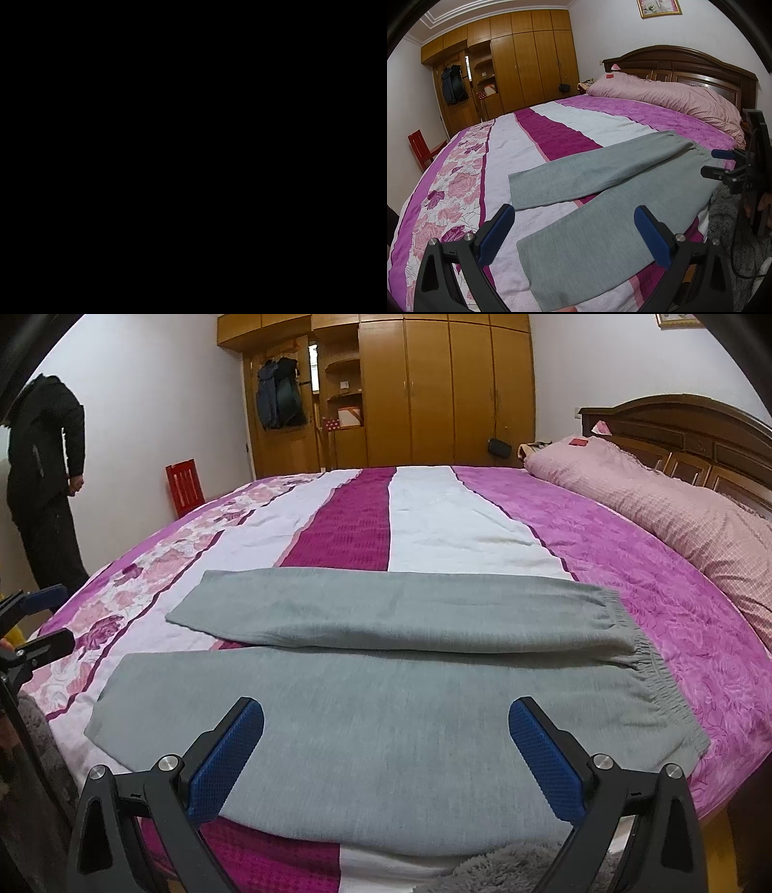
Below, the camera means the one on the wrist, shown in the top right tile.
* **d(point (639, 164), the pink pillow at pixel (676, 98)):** 30.9 in
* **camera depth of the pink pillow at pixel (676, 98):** 29.0 in
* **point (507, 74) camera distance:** 83.1 in
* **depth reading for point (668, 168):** 13.0 in
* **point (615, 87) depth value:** 48.9 in
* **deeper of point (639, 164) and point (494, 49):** Point (494, 49)
